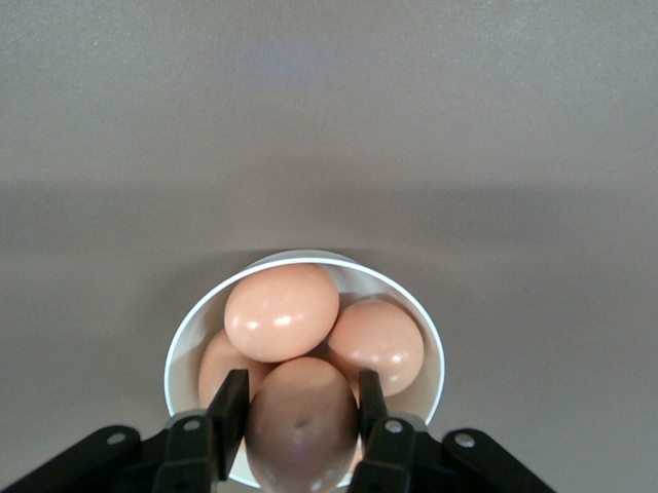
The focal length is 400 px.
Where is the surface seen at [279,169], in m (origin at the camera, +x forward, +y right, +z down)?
(0.183, -0.024, -0.036)

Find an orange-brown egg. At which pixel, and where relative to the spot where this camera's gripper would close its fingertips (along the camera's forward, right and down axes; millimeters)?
[300,427], offset (-29, 0, 2)

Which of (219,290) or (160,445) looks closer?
(160,445)

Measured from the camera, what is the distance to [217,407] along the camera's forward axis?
0.422 ft

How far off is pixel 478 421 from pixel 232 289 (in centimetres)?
17.0

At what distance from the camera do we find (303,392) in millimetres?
146

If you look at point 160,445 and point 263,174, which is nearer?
point 160,445

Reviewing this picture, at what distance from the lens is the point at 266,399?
0.479ft

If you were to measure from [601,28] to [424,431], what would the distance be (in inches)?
7.46

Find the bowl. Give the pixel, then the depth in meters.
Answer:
(185,341), 0.165 meters

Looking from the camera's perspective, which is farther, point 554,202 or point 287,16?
point 554,202

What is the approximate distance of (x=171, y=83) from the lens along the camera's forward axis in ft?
0.55

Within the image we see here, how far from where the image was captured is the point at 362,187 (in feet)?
0.62

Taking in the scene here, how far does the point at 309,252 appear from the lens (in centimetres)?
18.5

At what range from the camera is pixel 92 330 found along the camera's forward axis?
0.20m

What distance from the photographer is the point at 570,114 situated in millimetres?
188

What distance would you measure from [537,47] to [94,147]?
0.20 metres

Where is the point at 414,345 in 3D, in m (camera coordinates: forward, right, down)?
(0.168, 0.035, 0.041)

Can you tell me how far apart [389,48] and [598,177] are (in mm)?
124
